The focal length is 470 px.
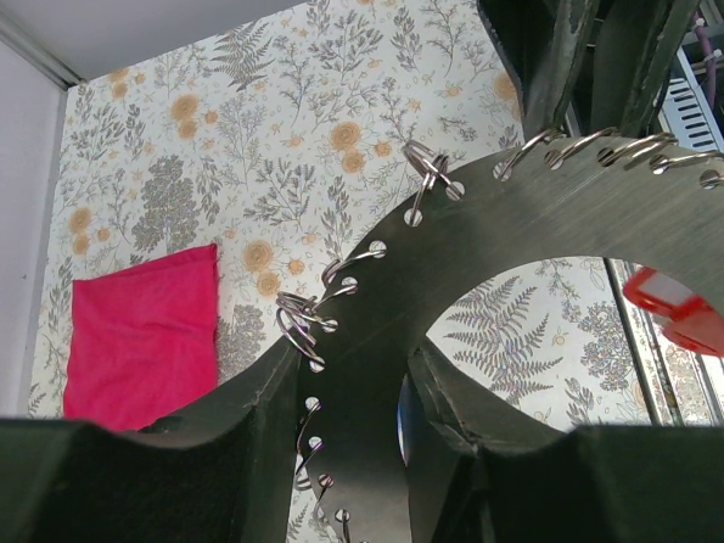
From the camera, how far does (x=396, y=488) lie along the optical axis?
0.399ft

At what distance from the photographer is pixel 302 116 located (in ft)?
2.026

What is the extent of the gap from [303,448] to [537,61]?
4.94 inches

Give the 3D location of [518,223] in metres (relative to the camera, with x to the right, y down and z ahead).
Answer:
(0.036, -0.011, 0.108)

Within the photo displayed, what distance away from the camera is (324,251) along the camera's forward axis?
545 millimetres

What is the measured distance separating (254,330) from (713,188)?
48.7 centimetres

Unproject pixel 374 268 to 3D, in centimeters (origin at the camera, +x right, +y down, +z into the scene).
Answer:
(0.3, -0.1, 11.4)

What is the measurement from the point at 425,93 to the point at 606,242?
1.683ft

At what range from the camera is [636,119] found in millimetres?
118

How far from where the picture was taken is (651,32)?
4.44 inches

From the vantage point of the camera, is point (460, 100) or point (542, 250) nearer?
point (542, 250)

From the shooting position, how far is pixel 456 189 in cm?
10.9

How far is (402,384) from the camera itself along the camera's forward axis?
11.8 centimetres

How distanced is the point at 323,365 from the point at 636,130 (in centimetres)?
9.9

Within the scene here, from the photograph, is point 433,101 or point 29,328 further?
point 29,328

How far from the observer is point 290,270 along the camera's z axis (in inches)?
21.64

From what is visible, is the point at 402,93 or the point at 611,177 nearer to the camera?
the point at 611,177
